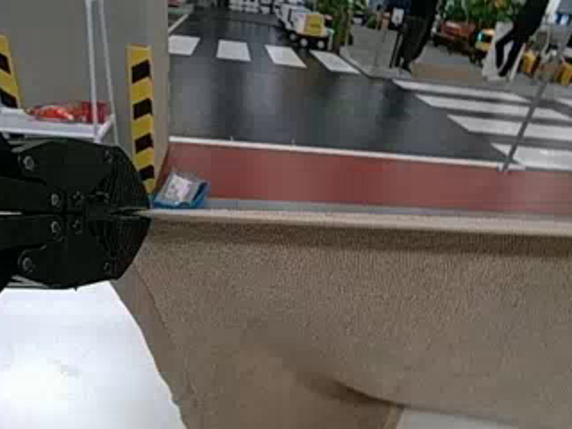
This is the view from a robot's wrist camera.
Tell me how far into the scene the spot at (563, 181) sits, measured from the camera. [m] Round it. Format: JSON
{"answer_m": 3.3}
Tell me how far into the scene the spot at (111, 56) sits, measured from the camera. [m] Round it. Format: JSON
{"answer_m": 1.8}
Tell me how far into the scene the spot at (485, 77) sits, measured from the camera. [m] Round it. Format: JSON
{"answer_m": 7.0}
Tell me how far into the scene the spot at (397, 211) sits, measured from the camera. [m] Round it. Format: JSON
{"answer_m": 2.5}
